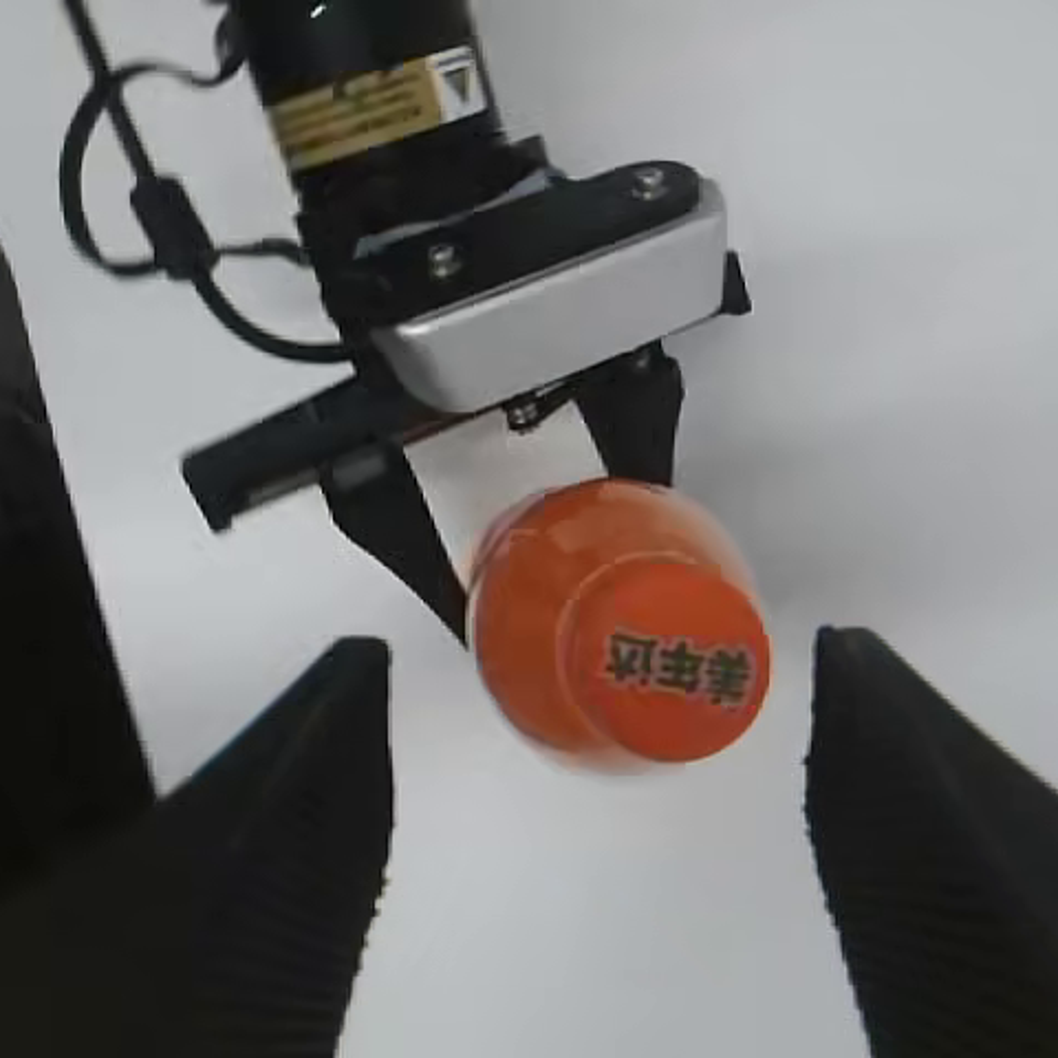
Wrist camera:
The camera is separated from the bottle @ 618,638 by 16cm.
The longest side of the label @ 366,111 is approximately 5cm.
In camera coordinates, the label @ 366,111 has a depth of 25cm.
